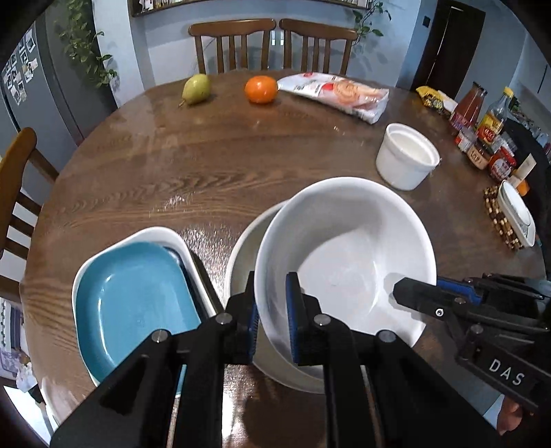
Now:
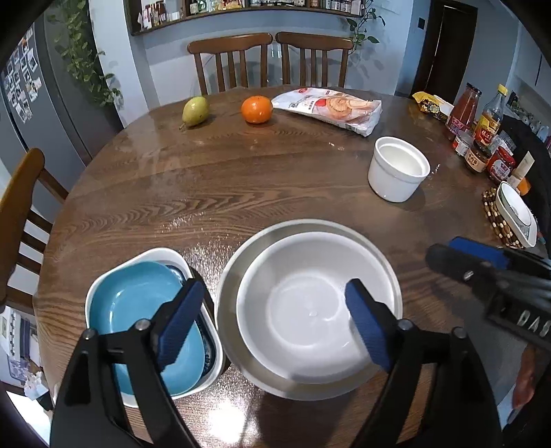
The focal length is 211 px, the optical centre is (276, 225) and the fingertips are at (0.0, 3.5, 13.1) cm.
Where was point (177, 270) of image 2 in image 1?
[174, 252]
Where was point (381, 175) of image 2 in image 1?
[390, 161]
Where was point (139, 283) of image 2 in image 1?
[132, 266]
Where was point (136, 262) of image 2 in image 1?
[129, 243]
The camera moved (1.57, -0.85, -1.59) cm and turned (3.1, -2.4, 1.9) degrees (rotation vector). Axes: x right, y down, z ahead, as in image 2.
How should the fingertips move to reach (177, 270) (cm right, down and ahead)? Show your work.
Match in image 1: (174, 252)
Lens distortion: small
Corrected for the turn = (174, 252) rotated by (-3.1, 2.4, -1.9) degrees = (185, 266)
Shift in x = 185 - 177 = 8 px, too small to triangulate
Depth: about 18.6 cm
Right of the camera: about -9.6 cm
Down from the camera: about 4.3 cm
Offset = (right, down, depth) - fingertips = (-9.6, 4.3, 18.6) - (0.0, 3.5, 13.1) = (-9.6, 0.8, 5.5) cm
Between the fingers? no
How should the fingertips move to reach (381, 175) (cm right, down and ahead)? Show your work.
Match in image 1: (390, 161)
Lens distortion: too large to triangulate
Depth: about 24.3 cm
Right of the camera: about 13.5 cm
Down from the camera: about -6.4 cm
Offset = (right, down, depth) - fingertips = (13.5, -6.4, 24.3) - (0.0, 3.5, 13.1) = (13.5, -9.9, 11.2) cm
Between the fingers? no
